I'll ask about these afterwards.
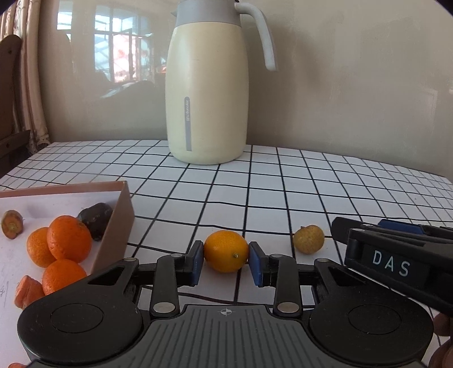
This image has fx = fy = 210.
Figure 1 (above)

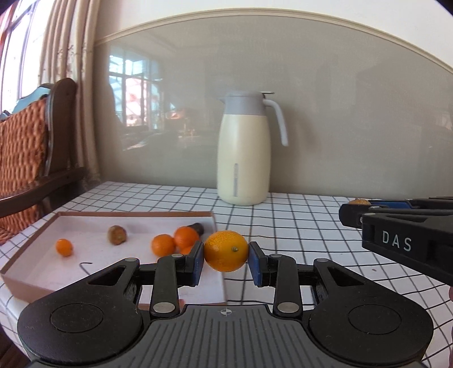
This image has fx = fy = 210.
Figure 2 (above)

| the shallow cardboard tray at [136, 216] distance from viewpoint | 370 mm. |
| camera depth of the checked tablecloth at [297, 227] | 424 mm. |
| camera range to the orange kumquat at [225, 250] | 140 mm. |
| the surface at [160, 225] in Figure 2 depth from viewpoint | 378 mm. |
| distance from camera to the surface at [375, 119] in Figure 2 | 507 mm. |
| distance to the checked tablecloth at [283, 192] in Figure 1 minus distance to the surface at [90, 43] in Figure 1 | -79 mm. |
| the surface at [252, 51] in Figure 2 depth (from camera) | 511 mm. |
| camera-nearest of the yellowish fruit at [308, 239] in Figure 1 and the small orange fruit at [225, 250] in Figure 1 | The small orange fruit. |
